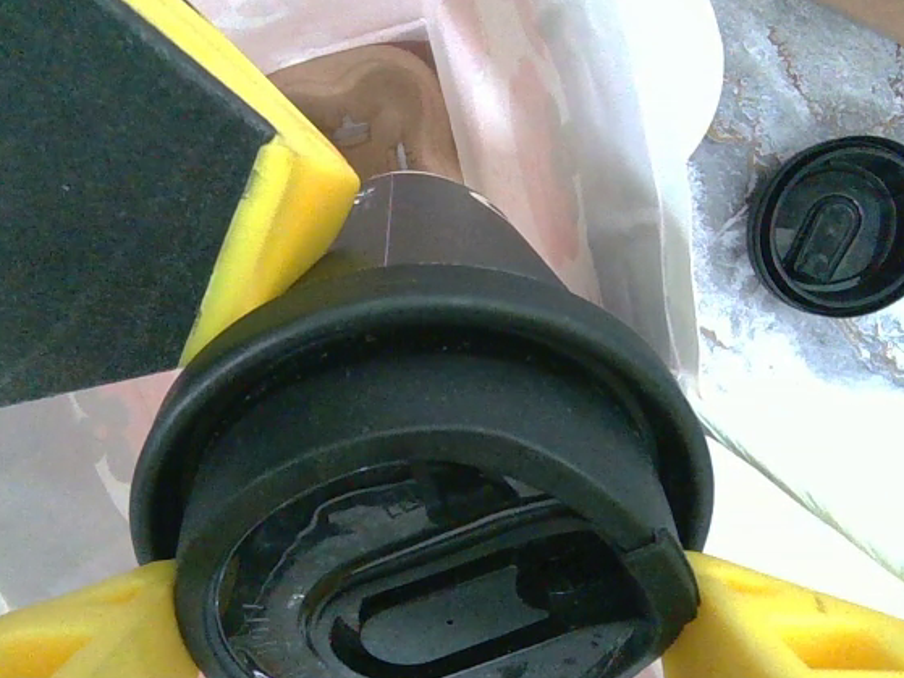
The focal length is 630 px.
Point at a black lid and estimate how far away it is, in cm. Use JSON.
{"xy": [844, 219], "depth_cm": 33.1}
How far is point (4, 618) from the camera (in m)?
0.073
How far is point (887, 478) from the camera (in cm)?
36.6
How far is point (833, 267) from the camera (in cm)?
33.4
